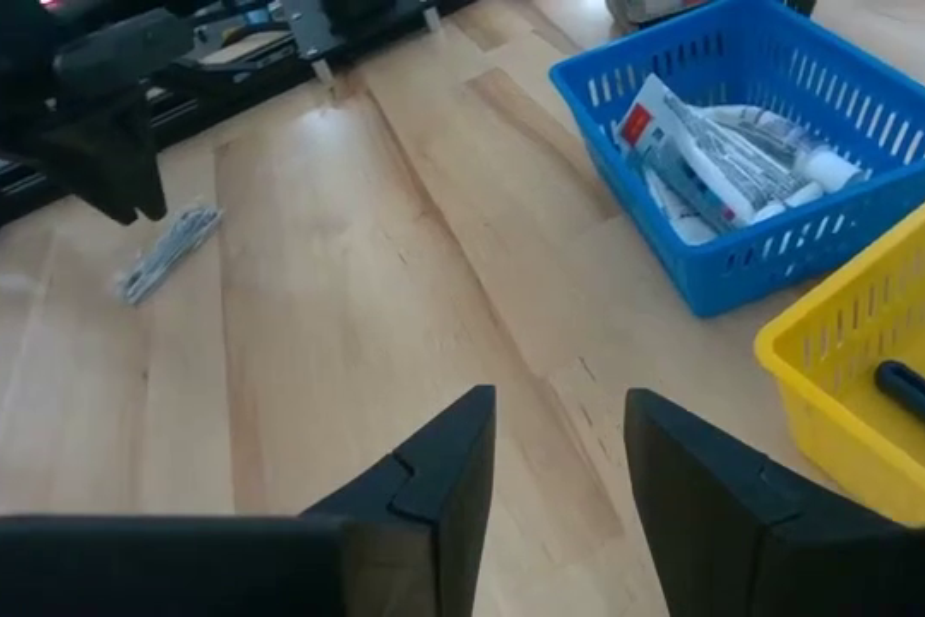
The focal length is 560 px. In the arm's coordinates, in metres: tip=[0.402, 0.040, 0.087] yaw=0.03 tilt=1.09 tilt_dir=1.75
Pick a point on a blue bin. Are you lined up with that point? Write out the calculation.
Blue bin: at (740, 52)
Where the gripper would land if lowered straight down: (634, 559)
Gap right in the picture ≈ 0.088 m
Gap up in the picture ≈ 0.222 m
Picture right, in the arm's axes = (cos(yaw), sin(yaw)) = (cos(0.03), sin(0.03)) = (1.000, 0.030)
Picture up, in the arm's axes = (-sin(yaw), cos(yaw)) = (-0.030, 1.000)
Move = gap right × picture right + gap up × picture up = 0.088 × (1.000, 0.030) + 0.222 × (-0.030, 1.000) = (0.081, 0.225) m
Target = tip + move = (0.402, 0.040) + (0.081, 0.225) = (0.483, 0.265) m
Distance to move = √(0.081² + 0.225²) = 0.239 m
Lined up (within 0.02 m)? 0.239 ≥ 0.02, so no
